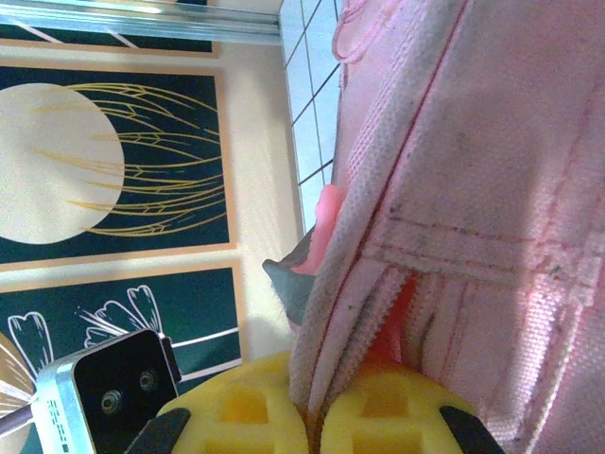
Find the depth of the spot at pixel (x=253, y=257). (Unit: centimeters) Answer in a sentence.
Relative to the camera, the spot at pixel (x=253, y=257) sits at a depth of 66.3 cm.

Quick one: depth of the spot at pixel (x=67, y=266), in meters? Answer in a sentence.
The spot at pixel (x=67, y=266) lies at roughly 0.576 m from the camera.

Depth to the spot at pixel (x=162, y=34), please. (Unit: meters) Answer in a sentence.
The spot at pixel (x=162, y=34) is at a depth of 0.652 m.

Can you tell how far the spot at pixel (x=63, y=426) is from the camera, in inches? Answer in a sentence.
In camera coordinates, the spot at pixel (x=63, y=426) has a depth of 5.6 in.

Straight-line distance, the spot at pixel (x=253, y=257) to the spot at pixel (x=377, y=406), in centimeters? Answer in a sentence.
Taking depth into account, the spot at pixel (x=253, y=257) and the spot at pixel (x=377, y=406) are 60.3 cm apart.

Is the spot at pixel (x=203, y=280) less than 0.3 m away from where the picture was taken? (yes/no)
no

